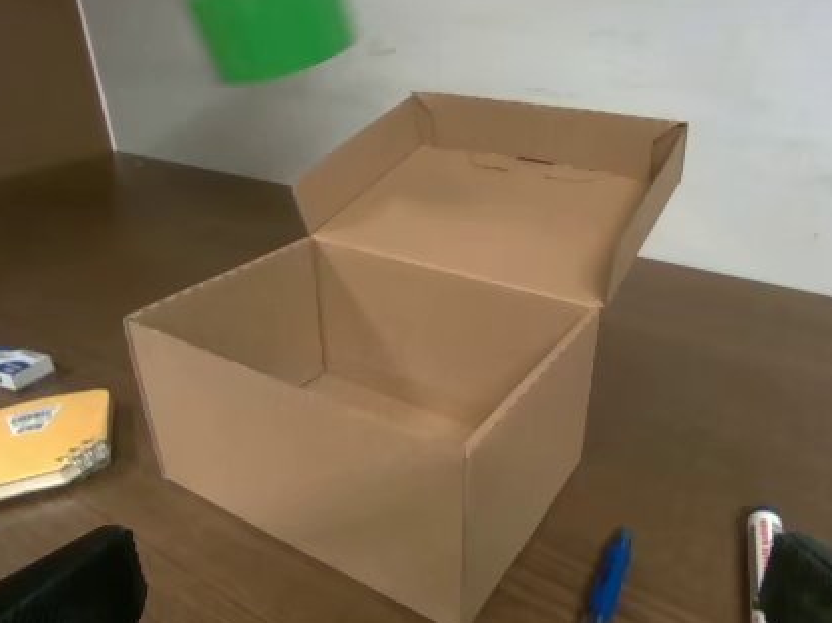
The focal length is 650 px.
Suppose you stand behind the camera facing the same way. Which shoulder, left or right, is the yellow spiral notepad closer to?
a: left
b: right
a
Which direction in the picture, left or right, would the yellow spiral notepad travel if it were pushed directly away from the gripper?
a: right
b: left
b
